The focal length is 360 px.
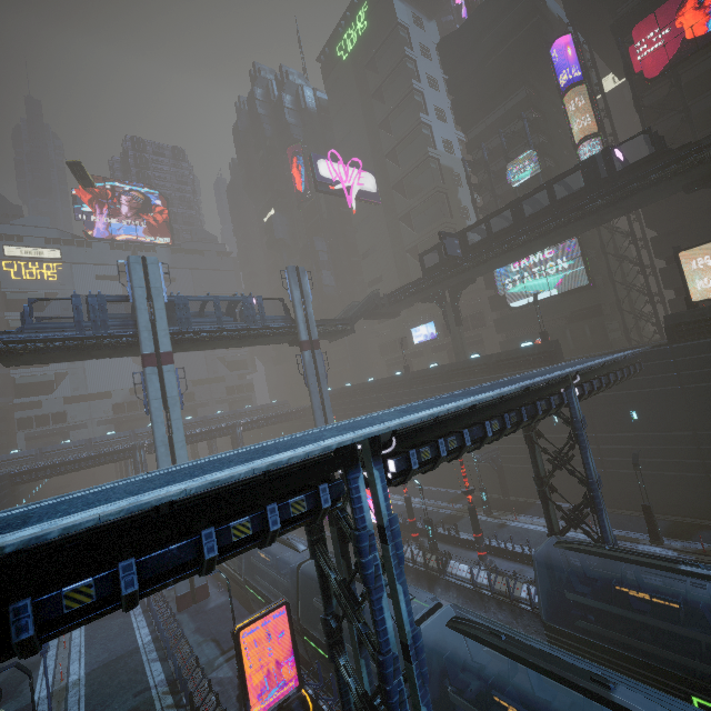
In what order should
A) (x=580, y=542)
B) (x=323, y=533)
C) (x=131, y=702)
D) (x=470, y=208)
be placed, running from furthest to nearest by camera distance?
(x=470, y=208), (x=131, y=702), (x=580, y=542), (x=323, y=533)

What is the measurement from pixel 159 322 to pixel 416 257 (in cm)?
4448

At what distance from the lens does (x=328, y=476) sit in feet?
31.0

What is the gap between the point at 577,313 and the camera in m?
39.6

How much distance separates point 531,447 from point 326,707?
15.2m

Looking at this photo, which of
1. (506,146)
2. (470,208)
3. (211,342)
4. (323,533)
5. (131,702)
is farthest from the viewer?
(470,208)

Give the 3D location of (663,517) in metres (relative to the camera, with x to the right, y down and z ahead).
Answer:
(22.10, 11.59, 25.48)

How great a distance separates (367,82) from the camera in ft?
216

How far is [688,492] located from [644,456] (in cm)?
315

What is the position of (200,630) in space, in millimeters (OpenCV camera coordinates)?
(-10061, 17849, 23078)

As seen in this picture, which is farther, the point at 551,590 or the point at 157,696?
the point at 157,696

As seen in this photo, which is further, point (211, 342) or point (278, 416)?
point (278, 416)

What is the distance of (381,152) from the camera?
2547 inches

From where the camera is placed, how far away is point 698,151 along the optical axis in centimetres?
2297

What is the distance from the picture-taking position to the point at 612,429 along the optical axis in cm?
2786

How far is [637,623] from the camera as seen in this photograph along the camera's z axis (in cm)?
1411

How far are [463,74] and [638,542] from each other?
5369 centimetres

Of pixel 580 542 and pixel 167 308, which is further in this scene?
pixel 167 308

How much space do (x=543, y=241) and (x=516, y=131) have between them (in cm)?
1643

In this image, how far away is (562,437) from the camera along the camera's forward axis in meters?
30.6

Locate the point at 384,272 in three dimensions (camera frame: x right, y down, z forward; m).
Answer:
(5.55, -15.61, 67.06)

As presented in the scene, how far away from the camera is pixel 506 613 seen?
19.7 meters

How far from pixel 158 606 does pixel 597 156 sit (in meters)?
48.6
